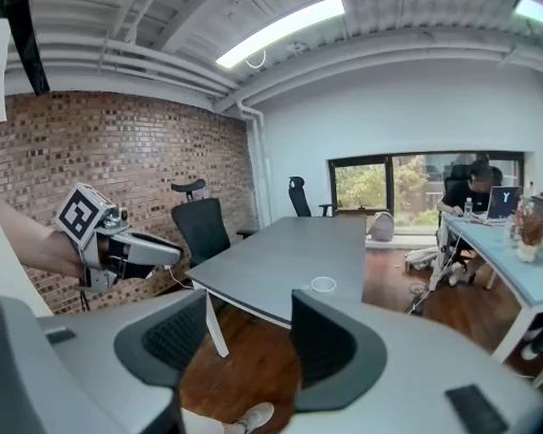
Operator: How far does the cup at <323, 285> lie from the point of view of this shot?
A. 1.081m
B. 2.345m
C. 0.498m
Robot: C
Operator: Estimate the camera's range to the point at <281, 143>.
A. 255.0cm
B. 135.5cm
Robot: A
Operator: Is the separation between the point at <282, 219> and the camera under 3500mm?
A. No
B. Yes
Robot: B
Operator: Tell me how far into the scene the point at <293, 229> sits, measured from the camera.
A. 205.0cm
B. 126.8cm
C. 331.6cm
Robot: B
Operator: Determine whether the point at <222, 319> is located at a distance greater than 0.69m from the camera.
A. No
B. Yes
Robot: B
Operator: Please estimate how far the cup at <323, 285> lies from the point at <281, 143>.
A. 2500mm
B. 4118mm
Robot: A
